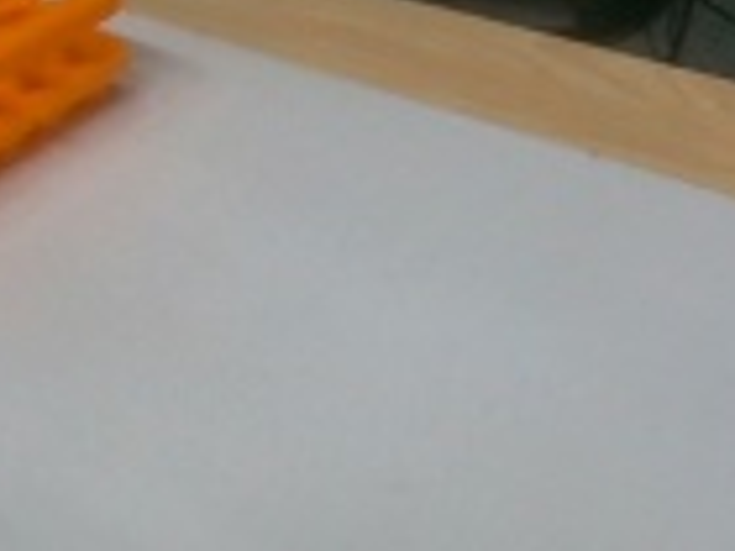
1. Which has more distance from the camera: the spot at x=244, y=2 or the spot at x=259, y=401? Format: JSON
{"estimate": "spot at x=244, y=2"}
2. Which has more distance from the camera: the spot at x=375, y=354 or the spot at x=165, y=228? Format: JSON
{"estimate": "spot at x=165, y=228"}
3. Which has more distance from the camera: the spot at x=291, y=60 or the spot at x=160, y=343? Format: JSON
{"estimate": "spot at x=291, y=60"}
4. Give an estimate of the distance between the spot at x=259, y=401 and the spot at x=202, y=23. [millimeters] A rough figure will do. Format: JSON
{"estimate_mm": 288}
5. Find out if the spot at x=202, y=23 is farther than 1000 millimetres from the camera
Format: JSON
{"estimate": false}
